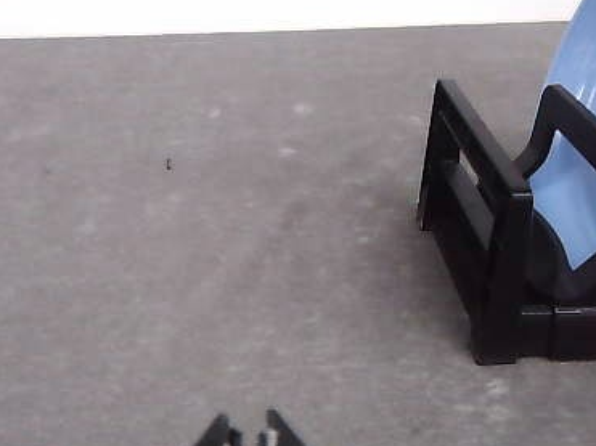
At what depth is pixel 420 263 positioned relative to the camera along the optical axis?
0.37 meters

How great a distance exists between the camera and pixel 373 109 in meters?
0.54

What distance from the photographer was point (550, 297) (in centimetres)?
30.6

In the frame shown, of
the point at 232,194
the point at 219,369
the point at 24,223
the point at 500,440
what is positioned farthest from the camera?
the point at 232,194

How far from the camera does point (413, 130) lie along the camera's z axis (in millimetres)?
510

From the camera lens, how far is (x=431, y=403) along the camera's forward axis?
0.28 m

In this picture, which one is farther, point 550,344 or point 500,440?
point 550,344

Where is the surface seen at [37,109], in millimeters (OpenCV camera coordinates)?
(-195, -85, 541)

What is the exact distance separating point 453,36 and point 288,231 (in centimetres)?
38.2

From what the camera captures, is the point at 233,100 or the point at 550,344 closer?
the point at 550,344

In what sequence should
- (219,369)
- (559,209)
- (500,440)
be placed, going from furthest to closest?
(559,209) > (219,369) > (500,440)

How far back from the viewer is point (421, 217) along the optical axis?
1.311ft

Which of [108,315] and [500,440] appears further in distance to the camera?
[108,315]

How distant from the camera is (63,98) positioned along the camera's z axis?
0.56 m

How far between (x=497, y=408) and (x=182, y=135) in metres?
0.30

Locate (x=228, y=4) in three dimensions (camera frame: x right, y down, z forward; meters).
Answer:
(-0.066, -0.208, 0.705)

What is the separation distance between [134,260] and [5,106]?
0.825ft

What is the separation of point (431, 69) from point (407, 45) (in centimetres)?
6.7

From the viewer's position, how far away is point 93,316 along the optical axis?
1.072 feet

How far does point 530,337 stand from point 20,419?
0.679 feet

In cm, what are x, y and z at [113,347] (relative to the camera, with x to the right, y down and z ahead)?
(-8.0, 5.4, 30.9)

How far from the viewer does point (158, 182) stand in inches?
17.40

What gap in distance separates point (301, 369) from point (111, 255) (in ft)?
0.42
